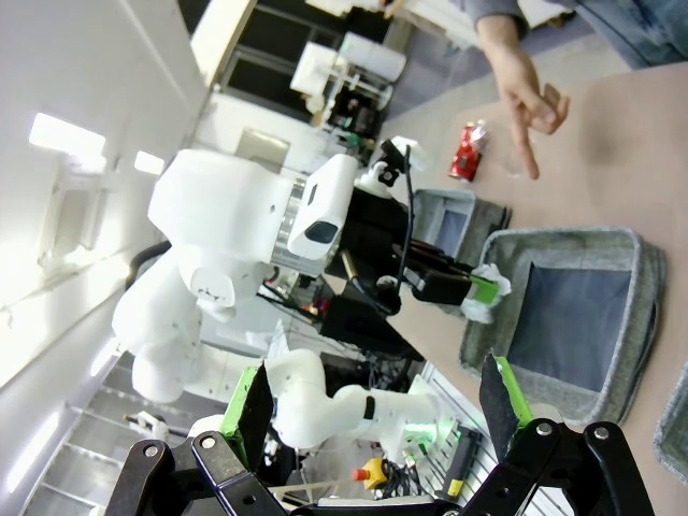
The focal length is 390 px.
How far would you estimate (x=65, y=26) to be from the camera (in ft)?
5.035

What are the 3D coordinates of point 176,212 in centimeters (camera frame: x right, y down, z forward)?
(-15.7, -5.0, 33.4)

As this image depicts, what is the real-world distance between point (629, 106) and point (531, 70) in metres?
0.191

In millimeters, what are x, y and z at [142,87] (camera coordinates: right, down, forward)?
(-2033, -1778, 3227)

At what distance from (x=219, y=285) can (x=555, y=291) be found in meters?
0.447

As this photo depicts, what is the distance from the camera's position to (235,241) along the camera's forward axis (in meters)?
0.344

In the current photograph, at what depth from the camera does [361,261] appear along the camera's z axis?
37.1 centimetres

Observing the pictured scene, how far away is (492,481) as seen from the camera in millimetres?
75

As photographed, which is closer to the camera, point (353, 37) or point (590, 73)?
point (590, 73)

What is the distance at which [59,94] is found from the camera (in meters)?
1.812

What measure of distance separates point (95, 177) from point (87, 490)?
257.9 centimetres

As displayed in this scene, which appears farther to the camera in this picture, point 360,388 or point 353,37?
point 353,37

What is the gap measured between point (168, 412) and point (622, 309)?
4.524 meters

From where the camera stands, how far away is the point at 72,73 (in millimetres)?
1874

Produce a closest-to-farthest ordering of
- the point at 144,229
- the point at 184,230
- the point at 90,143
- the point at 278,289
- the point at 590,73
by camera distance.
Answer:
1. the point at 184,230
2. the point at 590,73
3. the point at 278,289
4. the point at 90,143
5. the point at 144,229

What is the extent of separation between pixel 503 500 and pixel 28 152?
8.547 ft

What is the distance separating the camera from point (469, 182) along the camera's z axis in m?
0.846

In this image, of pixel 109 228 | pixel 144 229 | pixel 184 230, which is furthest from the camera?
pixel 144 229

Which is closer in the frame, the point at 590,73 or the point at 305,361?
the point at 305,361

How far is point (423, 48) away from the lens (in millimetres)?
4321

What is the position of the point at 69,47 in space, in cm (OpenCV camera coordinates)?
(-171.8, -135.4, 169.4)

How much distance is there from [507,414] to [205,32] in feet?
18.422

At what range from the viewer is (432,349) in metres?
0.796
